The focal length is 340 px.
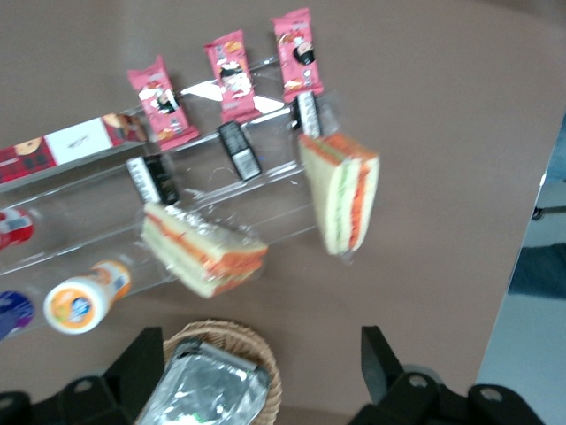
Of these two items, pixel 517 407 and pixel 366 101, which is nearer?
pixel 517 407

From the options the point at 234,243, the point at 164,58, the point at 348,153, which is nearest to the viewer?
the point at 348,153

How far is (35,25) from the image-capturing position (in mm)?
507

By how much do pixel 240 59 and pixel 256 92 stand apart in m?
0.075

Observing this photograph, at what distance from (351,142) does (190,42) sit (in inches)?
13.13

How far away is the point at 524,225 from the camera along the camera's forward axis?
23.38 inches

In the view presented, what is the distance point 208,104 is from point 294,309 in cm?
37.0

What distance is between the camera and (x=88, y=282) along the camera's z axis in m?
0.346

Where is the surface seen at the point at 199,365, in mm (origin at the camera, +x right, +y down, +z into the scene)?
(-138, 240, 534)

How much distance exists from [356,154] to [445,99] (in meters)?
0.334

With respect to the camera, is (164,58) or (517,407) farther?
(164,58)

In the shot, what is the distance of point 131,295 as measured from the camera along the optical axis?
1.885ft

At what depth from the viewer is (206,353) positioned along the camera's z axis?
0.525 metres

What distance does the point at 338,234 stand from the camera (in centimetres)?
38.3

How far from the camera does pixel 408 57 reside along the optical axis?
545mm

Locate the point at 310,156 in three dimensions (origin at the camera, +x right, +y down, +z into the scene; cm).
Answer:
(2.6, -6.0, 36.5)

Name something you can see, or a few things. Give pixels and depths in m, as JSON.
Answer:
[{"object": "wicker basket", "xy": [262, 347], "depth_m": 0.562}, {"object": "wedge", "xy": [340, 202], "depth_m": 0.344}, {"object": "black packet", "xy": [306, 116], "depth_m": 0.410}]

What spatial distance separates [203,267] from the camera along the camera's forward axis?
32.1 centimetres
